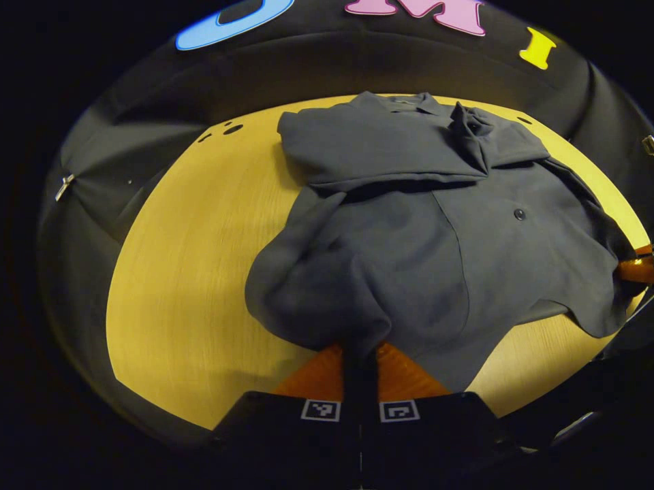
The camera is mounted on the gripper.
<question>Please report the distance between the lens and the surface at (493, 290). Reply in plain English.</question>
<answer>Approximately 12.9 centimeters.</answer>
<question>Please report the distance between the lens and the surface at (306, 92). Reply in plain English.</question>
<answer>Approximately 44.4 centimeters.</answer>
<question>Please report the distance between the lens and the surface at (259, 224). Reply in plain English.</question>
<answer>Approximately 22.1 centimeters.</answer>
